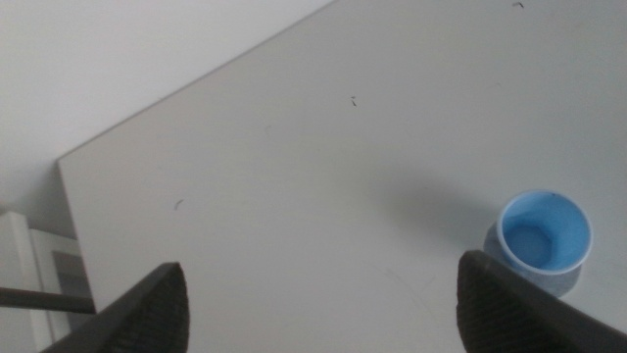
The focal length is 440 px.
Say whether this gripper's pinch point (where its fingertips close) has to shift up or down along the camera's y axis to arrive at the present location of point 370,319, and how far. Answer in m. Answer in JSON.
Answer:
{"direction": "down", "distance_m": 0.115}

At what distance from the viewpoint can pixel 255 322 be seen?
1.598ft

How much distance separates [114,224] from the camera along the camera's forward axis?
586 mm

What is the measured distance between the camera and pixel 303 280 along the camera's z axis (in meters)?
0.488

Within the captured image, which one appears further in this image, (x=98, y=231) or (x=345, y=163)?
(x=98, y=231)

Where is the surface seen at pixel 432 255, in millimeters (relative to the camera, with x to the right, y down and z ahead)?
(118, 79, 460)

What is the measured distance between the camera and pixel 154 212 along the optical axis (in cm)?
57.4

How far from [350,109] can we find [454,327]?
0.273 meters

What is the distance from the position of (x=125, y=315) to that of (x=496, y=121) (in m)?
0.477

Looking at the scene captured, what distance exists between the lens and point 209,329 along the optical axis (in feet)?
1.638

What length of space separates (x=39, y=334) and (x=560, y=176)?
642 mm

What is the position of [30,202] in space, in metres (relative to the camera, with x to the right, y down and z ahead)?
(-0.433, 0.036, 0.670)

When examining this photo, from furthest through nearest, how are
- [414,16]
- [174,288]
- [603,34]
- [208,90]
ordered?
[208,90], [414,16], [603,34], [174,288]

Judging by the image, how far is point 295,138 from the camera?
1.814 ft

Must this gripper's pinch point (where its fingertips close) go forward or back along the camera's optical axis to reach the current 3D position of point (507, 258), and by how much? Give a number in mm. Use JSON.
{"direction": "forward", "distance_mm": 258}

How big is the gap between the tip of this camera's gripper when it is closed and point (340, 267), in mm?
370

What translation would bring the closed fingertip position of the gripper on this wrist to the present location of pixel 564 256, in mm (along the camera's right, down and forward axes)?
(212, 39, 271)

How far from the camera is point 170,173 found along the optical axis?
587 mm

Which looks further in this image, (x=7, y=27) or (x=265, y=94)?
(x=265, y=94)

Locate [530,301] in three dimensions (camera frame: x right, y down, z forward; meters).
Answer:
(0.042, 0.024, 0.088)

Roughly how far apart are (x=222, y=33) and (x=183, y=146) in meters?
0.156

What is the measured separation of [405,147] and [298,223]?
0.151 metres

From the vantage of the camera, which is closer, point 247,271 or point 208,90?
point 247,271

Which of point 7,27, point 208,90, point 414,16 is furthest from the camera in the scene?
point 208,90

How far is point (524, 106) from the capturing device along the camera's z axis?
49.1 centimetres

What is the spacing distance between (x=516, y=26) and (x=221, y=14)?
0.350 meters

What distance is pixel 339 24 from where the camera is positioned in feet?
1.954
